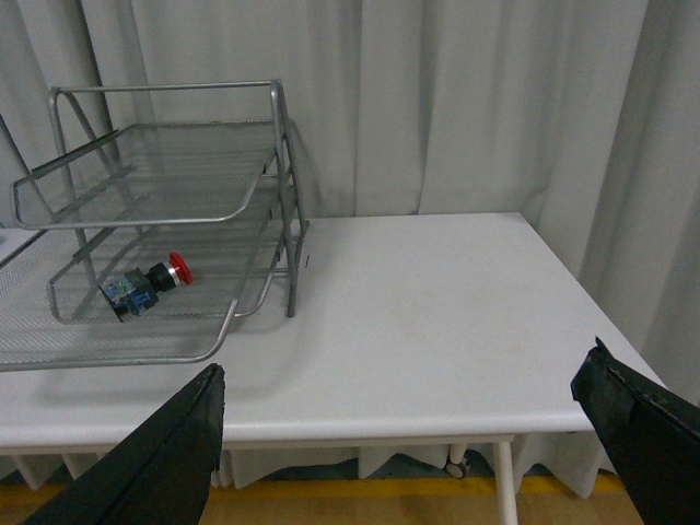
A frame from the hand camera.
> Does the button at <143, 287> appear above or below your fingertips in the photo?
above
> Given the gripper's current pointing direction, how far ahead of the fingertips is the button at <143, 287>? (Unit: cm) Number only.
31.0
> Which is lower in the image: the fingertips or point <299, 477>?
point <299, 477>
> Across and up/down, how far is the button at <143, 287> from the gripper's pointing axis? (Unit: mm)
left: 227, then down: 178
